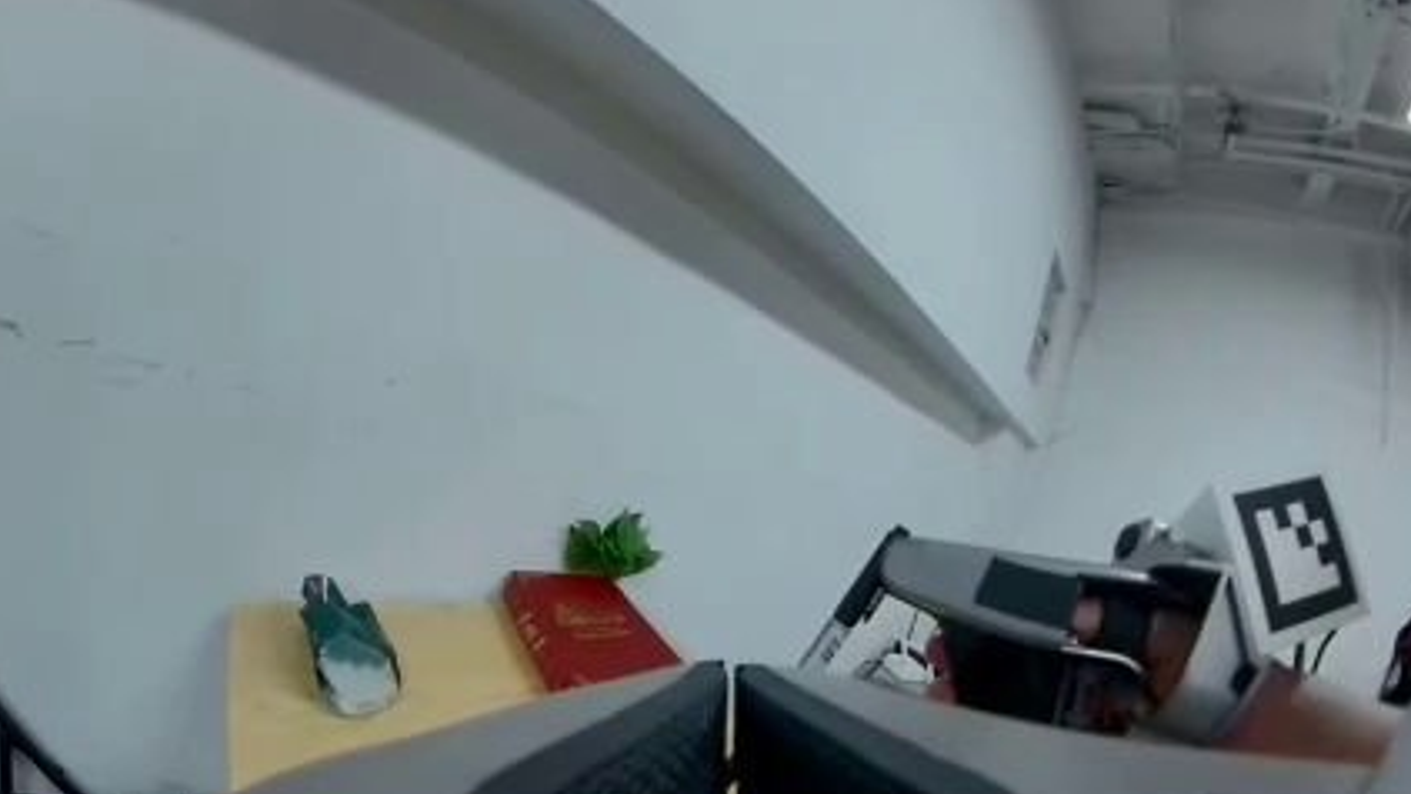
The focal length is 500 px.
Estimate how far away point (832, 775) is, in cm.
7.4
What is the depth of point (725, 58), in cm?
56.2
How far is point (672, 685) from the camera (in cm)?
9.6
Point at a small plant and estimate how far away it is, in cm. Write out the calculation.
Location: (608, 552)
Endpoints: (565, 543), (652, 543)
Apparent size = 652 - 565 = 87 px
Actual size ≈ 15.2 cm
Depth = focal length × actual size / apparent size = 500 × 15.2 / 87 = 87.4 cm
